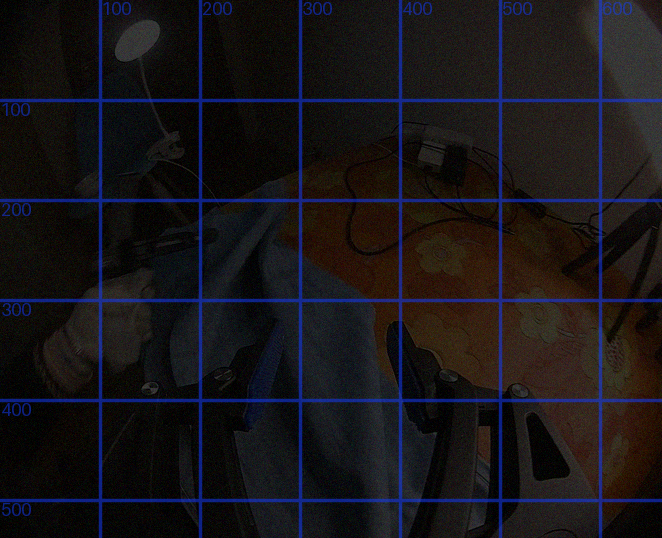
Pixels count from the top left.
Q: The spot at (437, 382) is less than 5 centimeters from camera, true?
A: No
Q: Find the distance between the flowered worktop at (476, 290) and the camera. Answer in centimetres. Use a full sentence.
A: The flowered worktop at (476, 290) has a depth from the camera of 25.0 centimeters.
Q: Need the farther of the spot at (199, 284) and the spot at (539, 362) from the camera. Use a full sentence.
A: Out of the spot at (199, 284) and the spot at (539, 362), the one further from the camera is the spot at (199, 284).
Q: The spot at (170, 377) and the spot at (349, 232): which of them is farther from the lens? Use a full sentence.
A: Of the pair the spot at (170, 377) and the spot at (349, 232), the one farther out is the spot at (349, 232).
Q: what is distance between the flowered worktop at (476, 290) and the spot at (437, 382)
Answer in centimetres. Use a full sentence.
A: The distance separating the flowered worktop at (476, 290) and the spot at (437, 382) is roughly 21.7 centimeters.
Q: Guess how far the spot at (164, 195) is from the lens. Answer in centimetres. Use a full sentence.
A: The distance between the lens and the spot at (164, 195) is 70.7 centimeters.
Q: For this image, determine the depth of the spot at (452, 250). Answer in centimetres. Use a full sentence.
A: Measured from the camera, the spot at (452, 250) is 29.4 centimeters away.
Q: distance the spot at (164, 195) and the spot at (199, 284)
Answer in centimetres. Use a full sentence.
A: The 3D distance between the spot at (164, 195) and the spot at (199, 284) comes to 65.0 centimeters.
